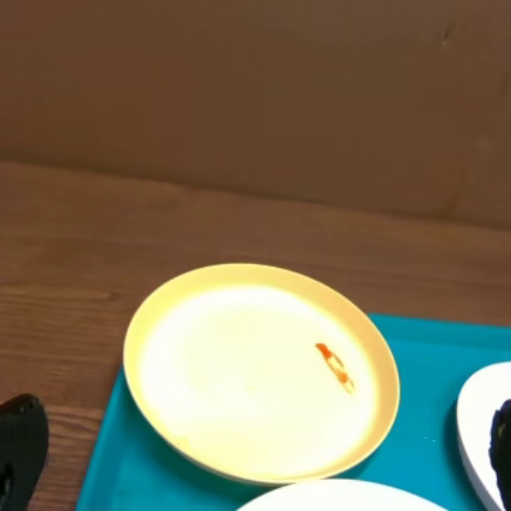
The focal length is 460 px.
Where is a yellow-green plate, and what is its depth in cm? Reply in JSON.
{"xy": [260, 365], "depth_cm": 32.9}
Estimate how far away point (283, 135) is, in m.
0.578
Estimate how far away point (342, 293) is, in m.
0.445
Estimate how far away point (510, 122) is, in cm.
58.5
